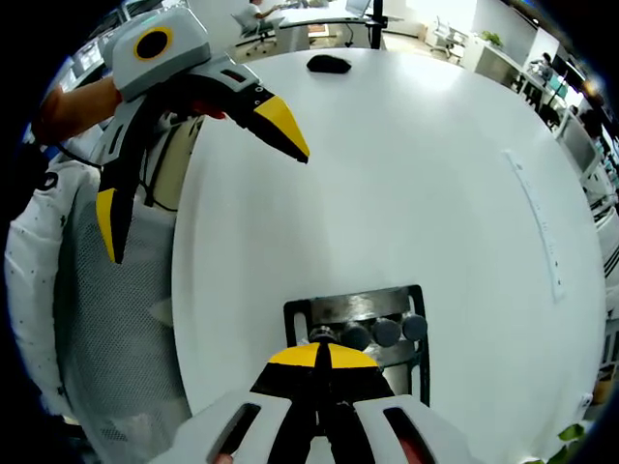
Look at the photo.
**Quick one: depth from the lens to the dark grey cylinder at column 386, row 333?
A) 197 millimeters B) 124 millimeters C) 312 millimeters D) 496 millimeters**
B)

